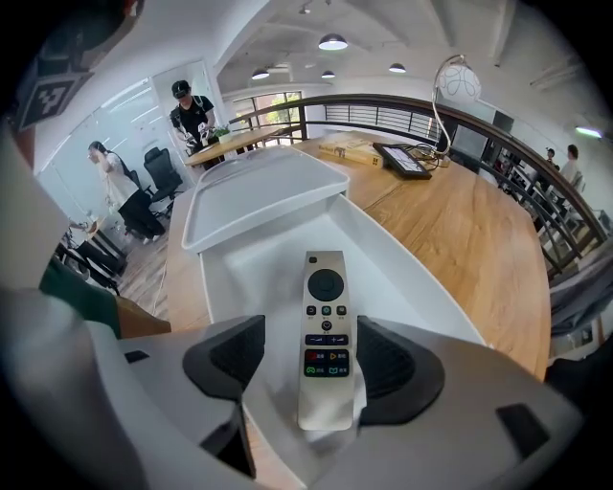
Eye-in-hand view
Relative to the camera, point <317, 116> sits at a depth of 535 cm.
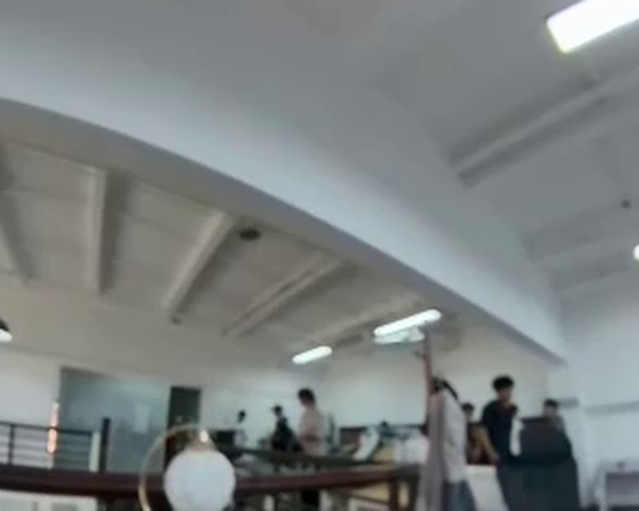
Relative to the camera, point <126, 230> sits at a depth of 425 cm.
